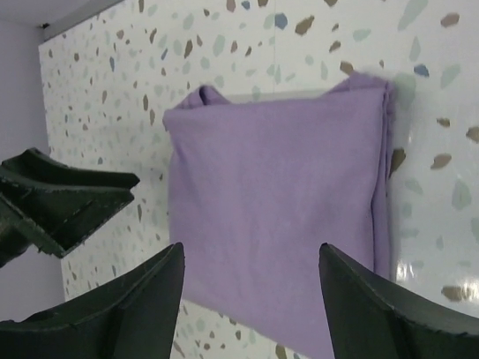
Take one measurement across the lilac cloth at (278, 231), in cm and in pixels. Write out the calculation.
True size ≈ 21.8 cm
Opposite edges: (278, 100), (278, 342)
Apparent size = 342 - 100 = 242 px
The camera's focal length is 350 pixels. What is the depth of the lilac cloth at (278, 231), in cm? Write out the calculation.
Depth = focal length × true size / apparent size = 350 × 21.8 / 242 = 31.5 cm
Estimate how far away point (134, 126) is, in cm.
47.5
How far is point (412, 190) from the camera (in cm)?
24.5
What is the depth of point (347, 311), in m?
0.104
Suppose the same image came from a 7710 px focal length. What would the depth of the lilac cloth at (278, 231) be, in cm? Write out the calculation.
Depth = focal length × true size / apparent size = 7710 × 21.8 / 242 = 694.5 cm
